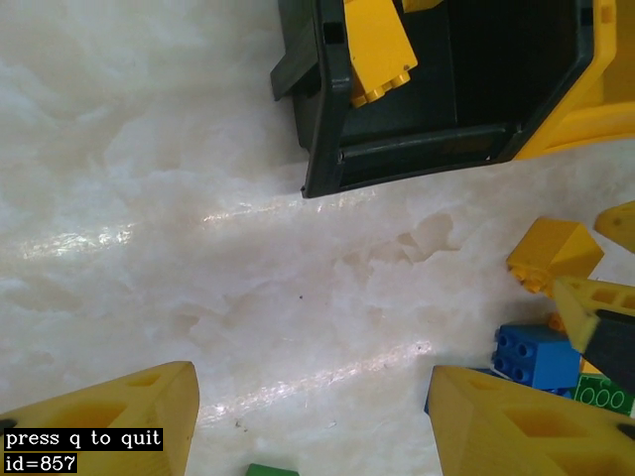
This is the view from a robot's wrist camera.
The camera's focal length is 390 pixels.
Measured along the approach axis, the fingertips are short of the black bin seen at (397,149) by 11 cm.
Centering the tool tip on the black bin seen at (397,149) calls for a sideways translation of 4 cm right.
